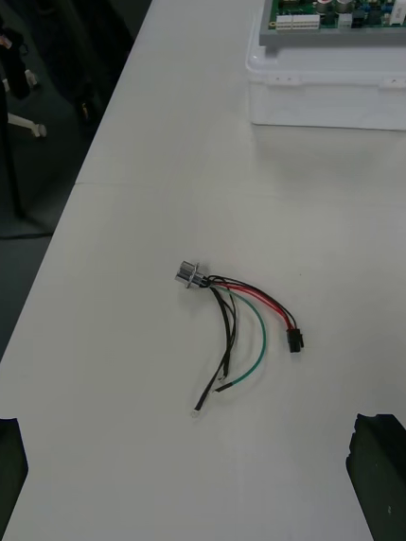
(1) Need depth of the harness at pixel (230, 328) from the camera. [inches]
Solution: 17.5 in.
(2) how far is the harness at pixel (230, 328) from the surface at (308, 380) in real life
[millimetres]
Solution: Roughly 103 mm in a straight line.
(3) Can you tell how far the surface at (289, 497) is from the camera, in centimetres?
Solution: The depth is 36.3 cm.
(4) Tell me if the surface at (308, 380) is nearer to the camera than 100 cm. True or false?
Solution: true
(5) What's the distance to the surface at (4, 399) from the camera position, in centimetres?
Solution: It's 43.8 cm away.
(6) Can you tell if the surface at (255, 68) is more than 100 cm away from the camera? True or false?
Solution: false
